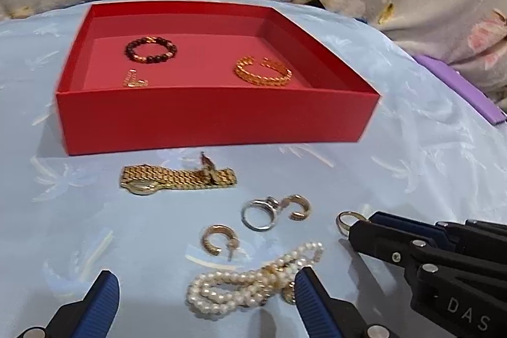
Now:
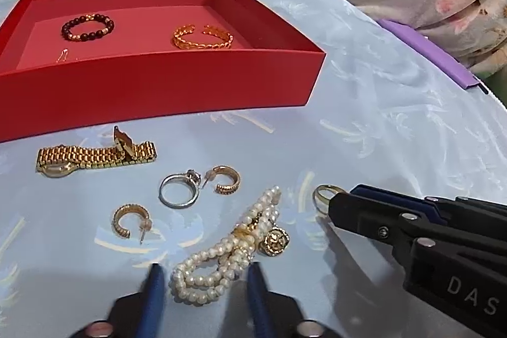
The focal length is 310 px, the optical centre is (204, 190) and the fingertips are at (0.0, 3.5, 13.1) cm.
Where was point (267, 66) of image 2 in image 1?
[327, 104]
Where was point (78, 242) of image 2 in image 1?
[168, 257]
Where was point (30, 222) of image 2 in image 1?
[119, 236]
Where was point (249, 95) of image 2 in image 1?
[310, 130]
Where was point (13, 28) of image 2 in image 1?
[82, 43]
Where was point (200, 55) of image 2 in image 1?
[268, 91]
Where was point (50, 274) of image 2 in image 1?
[142, 287]
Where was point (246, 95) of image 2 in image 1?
[307, 130]
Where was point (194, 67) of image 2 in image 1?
[262, 102]
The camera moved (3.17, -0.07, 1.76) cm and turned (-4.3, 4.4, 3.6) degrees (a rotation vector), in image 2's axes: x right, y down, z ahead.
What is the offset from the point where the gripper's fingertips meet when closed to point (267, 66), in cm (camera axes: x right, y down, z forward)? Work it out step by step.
In image 1: (327, 104)
Lens distortion: too large to triangulate
Estimated depth ≈ 19.5 cm
Right of the camera ≈ 4.3 cm
Down from the camera ≈ -8.4 cm
From the fingertips = (right, down, depth) − fingertips = (4.3, -8.4, 19.5) − (0.0, 3.5, 13.1) = (4.3, -11.9, 6.4) cm
Would closing now pinch that exact spot? no
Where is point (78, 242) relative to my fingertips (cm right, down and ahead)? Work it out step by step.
In image 1: (168, 257)
Lens distortion: too large to triangulate
Estimated depth ≈ 13.5 cm
Right of the camera ≈ -5.9 cm
Down from the camera ≈ 2.4 cm
From the fingertips = (right, down, depth) − fingertips = (-5.9, 2.4, 13.5) − (0.0, 3.5, 13.1) = (-5.9, -1.1, 0.4) cm
Would closing now pinch that exact spot? no
